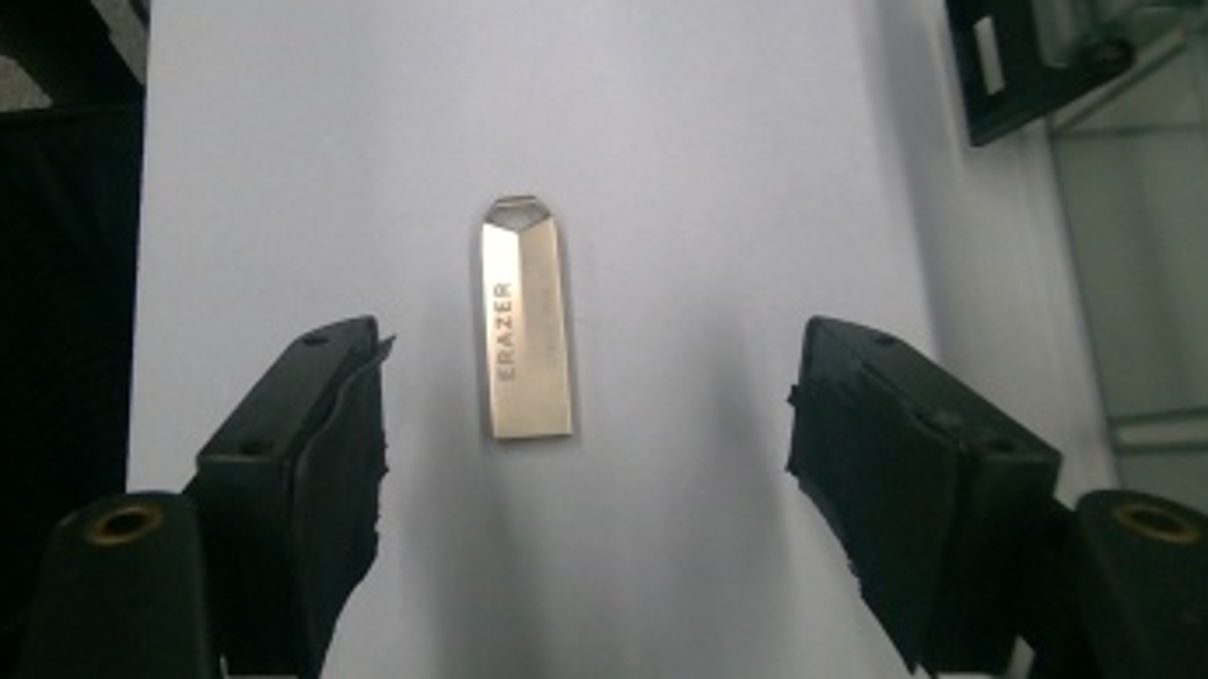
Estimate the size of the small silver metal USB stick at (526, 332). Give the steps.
True span ≈ 3.8 cm
Opposite edges: (520, 197), (531, 434)
Span in the image = √((531 - 520)² + (434 - 197)²) = 237 px
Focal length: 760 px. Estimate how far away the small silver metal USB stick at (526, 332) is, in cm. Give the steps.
Distance = focal length · true span / span in the image = 760 · 3.8 / 237 = 12.2 cm
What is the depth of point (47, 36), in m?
0.392
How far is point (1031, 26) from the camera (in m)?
0.104
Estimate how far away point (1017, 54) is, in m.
0.106
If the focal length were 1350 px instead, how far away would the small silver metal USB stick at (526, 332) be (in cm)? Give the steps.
Distance = focal length · true span / span in the image = 1350 · 3.8 / 237 = 21.6 cm
